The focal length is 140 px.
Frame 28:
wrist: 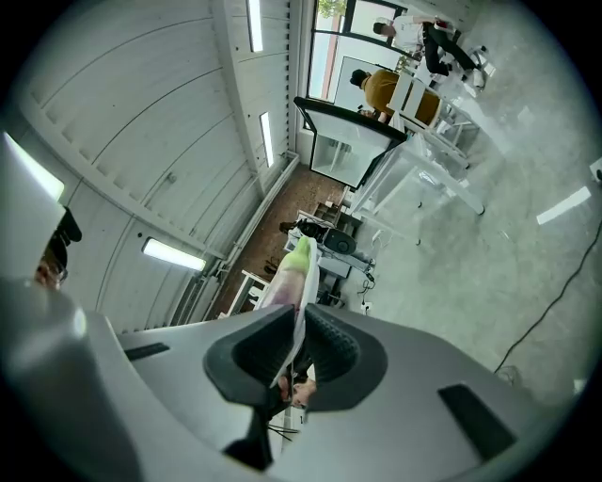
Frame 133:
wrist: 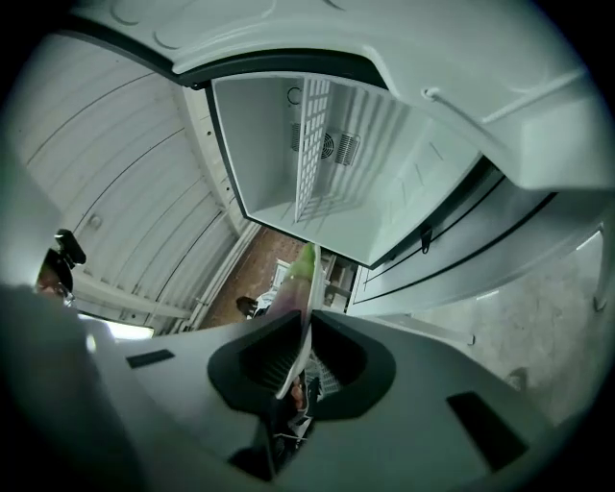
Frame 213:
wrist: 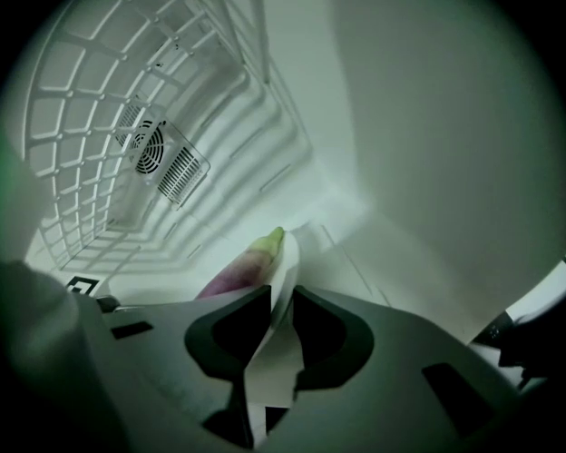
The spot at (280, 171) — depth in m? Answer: 0.18m
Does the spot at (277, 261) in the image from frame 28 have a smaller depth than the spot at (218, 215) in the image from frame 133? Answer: No
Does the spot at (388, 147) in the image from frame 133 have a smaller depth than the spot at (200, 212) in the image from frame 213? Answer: No
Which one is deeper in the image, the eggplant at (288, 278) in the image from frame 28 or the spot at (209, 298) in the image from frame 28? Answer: The spot at (209, 298) in the image from frame 28
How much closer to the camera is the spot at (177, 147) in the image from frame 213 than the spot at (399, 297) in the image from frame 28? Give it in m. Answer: 1.02m
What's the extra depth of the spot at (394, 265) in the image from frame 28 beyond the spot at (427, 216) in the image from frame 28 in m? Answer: 0.29m
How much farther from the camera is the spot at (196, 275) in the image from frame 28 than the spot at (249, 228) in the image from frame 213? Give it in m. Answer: 2.07m
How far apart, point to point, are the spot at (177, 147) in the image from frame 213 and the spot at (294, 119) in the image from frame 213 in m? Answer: 0.16m
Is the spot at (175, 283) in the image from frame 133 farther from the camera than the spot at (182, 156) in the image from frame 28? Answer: Yes
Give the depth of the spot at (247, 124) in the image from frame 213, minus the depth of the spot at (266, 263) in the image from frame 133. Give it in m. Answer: -2.98m
